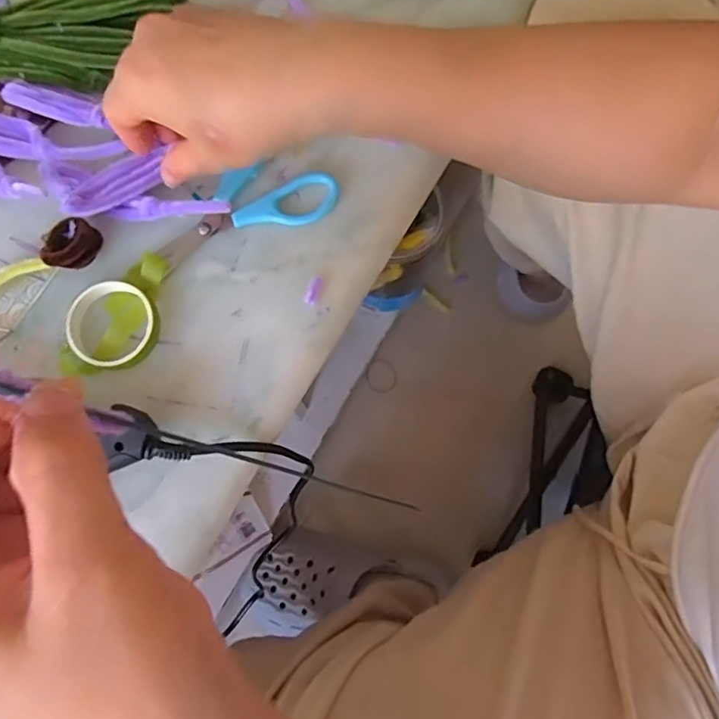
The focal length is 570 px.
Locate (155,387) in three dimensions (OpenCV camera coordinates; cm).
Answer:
(-11.6, 1.6, 31.9)

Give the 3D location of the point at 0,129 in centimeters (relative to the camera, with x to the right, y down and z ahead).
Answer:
(-22.3, -14.3, 34.4)

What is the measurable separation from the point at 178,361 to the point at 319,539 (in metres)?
0.42

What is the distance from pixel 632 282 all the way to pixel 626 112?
0.638ft

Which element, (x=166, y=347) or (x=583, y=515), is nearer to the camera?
(x=166, y=347)

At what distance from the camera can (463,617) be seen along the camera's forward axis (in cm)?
39.6

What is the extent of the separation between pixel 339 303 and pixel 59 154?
19.4cm

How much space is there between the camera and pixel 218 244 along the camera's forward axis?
1.099 feet

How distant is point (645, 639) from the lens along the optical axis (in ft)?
1.24

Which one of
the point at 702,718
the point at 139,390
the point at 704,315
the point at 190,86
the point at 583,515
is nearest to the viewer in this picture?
the point at 190,86

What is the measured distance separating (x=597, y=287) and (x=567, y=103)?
8.51 inches

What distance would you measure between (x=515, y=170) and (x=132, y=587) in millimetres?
254

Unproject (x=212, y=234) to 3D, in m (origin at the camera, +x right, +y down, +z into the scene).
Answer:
(-0.088, -0.075, 0.335)

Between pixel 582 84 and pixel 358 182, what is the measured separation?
0.435ft

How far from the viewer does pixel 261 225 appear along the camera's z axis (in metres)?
0.34

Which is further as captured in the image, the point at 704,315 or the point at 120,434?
the point at 704,315

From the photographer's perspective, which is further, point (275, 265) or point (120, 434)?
point (275, 265)

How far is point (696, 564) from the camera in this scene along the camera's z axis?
37.9 centimetres

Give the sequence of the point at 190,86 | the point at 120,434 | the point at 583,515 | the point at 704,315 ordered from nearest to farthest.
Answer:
the point at 190,86
the point at 120,434
the point at 704,315
the point at 583,515

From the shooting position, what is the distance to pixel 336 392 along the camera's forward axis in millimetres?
662

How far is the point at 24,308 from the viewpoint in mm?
331

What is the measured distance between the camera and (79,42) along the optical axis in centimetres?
34.9

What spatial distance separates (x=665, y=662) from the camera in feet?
1.21
